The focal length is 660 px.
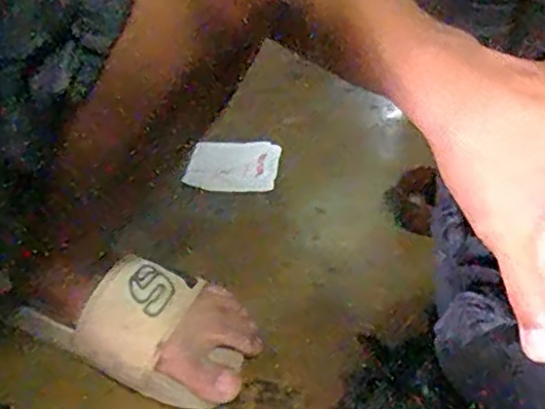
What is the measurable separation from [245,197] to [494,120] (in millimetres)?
507

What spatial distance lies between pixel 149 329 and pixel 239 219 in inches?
9.18

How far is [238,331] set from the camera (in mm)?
573

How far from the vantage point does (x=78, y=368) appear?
1.893 feet

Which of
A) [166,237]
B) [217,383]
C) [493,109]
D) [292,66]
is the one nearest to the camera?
[493,109]

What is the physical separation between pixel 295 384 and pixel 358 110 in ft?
1.727

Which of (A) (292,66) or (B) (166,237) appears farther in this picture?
(A) (292,66)

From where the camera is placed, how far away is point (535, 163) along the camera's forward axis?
27.9 centimetres

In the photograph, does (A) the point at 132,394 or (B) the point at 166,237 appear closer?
(A) the point at 132,394

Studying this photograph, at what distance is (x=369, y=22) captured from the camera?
327mm

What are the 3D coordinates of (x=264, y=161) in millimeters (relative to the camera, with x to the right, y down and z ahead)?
(-10, -53, 824)

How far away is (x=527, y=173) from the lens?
0.281m

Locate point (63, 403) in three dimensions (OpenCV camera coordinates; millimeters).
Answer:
(-175, 166, 554)

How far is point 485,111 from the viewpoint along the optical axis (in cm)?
28.7

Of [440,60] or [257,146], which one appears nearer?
[440,60]

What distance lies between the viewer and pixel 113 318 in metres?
0.549

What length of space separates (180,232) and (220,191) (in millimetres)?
82

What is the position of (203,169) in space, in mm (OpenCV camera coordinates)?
(-85, -43, 805)

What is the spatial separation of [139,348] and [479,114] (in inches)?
14.29

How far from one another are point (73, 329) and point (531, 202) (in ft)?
1.389

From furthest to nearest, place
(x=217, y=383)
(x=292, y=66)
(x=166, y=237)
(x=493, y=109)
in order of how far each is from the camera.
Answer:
(x=292, y=66), (x=166, y=237), (x=217, y=383), (x=493, y=109)

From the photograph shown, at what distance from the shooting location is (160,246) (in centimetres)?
70.7

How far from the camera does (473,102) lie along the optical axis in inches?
11.44
